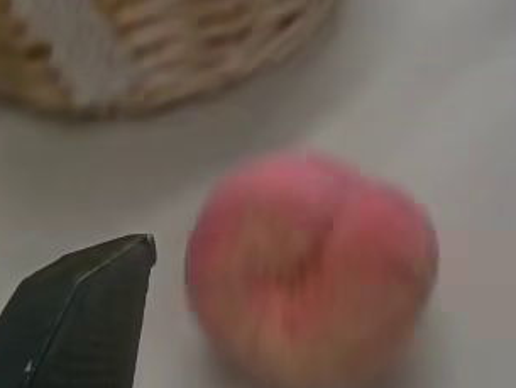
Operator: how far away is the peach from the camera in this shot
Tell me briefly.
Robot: From the lens, the peach is about 147 mm away.
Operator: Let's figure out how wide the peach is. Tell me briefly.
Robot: A gripper closing on the peach needs an opening of about 55 mm.
